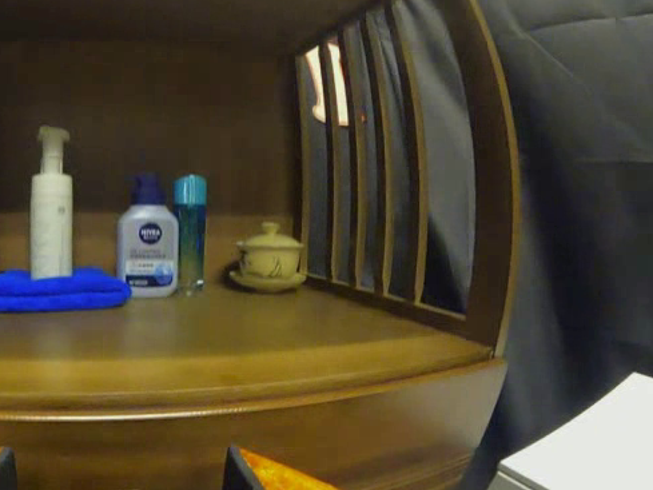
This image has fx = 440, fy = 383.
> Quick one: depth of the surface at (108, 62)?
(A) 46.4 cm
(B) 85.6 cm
A
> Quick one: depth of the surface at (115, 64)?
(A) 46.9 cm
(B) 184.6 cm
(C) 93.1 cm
A
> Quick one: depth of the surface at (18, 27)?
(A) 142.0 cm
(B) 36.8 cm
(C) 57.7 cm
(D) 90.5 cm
B
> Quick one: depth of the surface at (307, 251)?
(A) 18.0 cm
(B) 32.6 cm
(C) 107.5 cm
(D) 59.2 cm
D
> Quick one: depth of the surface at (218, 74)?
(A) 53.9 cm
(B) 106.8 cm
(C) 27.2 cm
A
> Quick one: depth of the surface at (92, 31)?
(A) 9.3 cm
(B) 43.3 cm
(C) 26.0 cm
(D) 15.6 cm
B
